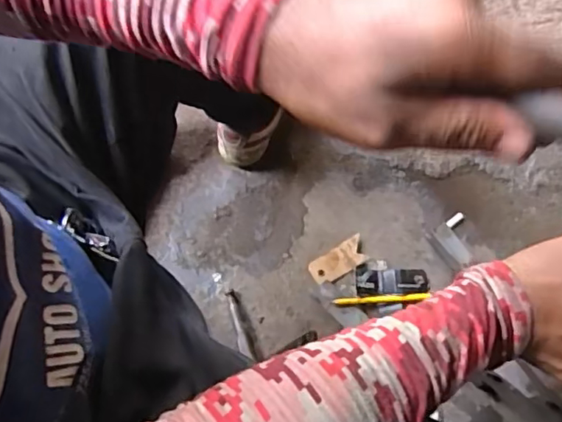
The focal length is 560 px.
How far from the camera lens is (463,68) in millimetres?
215

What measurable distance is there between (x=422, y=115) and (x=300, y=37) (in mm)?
58

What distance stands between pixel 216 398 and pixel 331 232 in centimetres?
59.4

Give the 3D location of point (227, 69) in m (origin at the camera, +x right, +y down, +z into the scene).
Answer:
(-0.024, -0.062, 0.246)

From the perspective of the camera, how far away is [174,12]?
24.1cm

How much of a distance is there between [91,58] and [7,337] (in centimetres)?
24.7

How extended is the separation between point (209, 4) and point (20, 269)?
188 mm

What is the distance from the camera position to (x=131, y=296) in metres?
0.427

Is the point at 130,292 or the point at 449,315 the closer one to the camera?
the point at 449,315

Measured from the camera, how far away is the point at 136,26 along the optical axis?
10.02 inches

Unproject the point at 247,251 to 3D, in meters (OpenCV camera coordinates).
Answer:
(-0.053, 0.063, 0.876)

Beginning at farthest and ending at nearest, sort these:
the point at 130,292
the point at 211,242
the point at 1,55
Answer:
1. the point at 211,242
2. the point at 1,55
3. the point at 130,292

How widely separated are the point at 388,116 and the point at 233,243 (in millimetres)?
676

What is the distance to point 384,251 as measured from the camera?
85.1 cm

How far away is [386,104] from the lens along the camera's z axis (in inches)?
8.69

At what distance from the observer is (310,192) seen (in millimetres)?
902

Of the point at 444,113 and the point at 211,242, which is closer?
the point at 444,113

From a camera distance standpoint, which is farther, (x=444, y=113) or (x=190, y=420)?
(x=190, y=420)

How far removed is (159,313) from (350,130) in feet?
0.860

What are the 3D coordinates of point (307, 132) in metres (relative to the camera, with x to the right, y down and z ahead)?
(0.045, -0.132, 0.939)

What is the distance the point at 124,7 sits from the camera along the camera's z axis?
0.823 feet

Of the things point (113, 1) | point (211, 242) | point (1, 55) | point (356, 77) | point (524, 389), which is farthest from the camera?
point (211, 242)

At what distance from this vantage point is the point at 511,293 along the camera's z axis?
0.335 m
